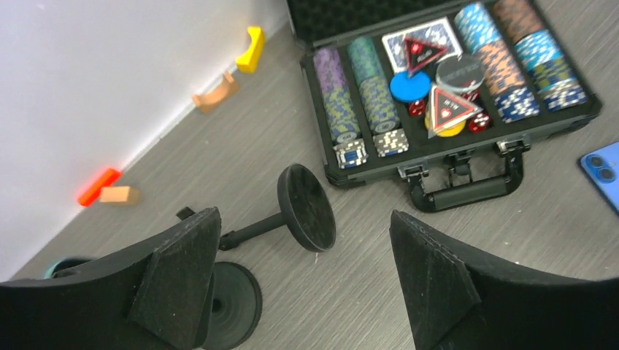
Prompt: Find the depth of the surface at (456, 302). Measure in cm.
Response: About 8.2 centimeters from the camera.

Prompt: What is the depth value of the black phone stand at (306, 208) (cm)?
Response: Maybe 37.5 centimeters.

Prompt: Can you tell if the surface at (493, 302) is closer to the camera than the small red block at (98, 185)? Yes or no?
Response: Yes.

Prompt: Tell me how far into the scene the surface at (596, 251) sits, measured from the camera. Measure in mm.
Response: Its depth is about 362 millimeters.

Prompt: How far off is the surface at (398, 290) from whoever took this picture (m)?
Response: It's about 0.390 meters away.

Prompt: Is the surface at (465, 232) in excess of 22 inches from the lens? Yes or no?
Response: No.

